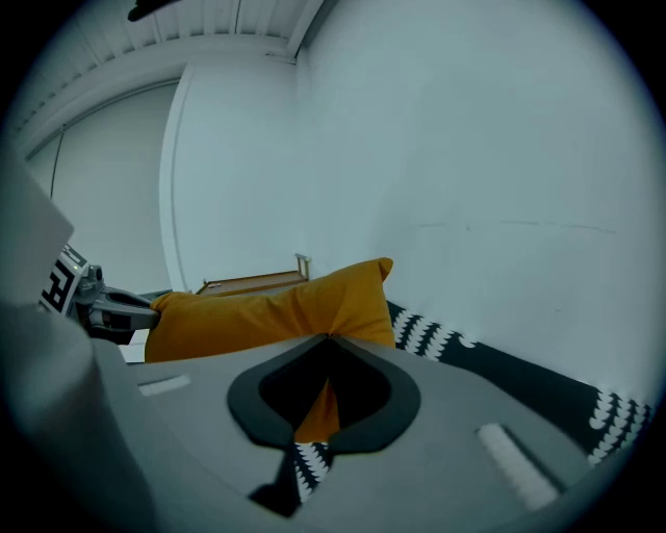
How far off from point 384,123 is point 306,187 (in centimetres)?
76.5

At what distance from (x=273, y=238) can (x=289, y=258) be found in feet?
0.65

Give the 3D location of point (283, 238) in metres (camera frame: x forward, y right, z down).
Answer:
(1.161, -0.364, -0.195)

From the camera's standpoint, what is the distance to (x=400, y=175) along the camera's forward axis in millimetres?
450

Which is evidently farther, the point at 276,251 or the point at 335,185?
the point at 276,251

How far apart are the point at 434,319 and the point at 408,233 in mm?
281

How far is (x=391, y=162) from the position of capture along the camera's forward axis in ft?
1.53

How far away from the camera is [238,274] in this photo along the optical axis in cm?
105.9

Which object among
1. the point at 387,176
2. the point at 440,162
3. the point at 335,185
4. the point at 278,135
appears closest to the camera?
the point at 440,162

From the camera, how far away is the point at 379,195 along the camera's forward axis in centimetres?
55.3

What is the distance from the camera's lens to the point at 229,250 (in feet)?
3.30

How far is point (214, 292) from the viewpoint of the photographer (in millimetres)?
784

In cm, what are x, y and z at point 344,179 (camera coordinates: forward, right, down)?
(71.5, 6.5, -41.5)

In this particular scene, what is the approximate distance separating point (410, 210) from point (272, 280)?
33.63 inches

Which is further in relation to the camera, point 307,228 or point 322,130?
point 307,228

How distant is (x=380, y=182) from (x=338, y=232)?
1.196 ft

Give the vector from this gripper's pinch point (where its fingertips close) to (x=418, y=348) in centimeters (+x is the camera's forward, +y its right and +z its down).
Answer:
(31.6, 27.9, 20.8)

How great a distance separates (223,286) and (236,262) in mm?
220

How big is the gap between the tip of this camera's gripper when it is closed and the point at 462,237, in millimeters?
412

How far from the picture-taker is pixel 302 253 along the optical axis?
1.24 meters

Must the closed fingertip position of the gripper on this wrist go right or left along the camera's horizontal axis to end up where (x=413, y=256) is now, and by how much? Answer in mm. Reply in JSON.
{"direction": "right", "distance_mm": 269}

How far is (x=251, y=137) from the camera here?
0.92 m

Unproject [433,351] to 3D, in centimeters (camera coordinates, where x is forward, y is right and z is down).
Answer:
(38.3, 30.0, 25.6)

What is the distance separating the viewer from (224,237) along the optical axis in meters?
0.98

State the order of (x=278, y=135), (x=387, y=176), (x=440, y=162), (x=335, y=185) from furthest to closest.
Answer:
1. (x=278, y=135)
2. (x=335, y=185)
3. (x=387, y=176)
4. (x=440, y=162)

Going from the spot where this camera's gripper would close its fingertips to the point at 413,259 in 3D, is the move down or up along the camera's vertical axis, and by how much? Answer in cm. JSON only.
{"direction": "up", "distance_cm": 6.8}

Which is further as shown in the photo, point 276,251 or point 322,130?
point 276,251
